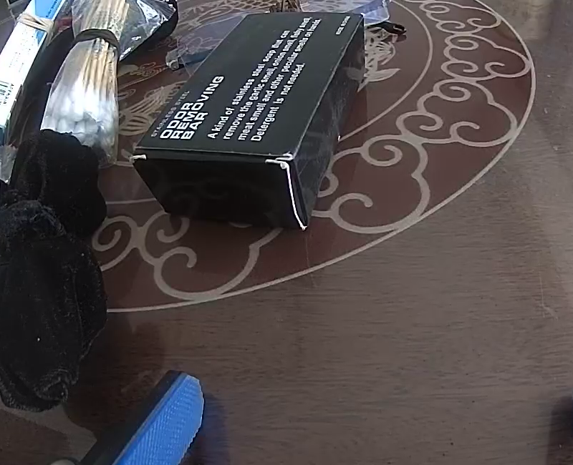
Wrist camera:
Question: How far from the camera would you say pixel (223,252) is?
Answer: Depth: 15.0 centimetres.

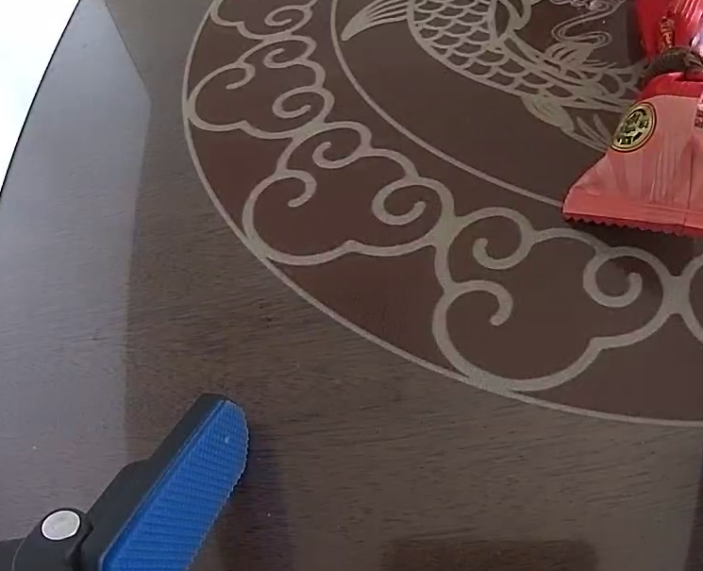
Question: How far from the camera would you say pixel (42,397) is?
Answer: Depth: 14.1 centimetres.

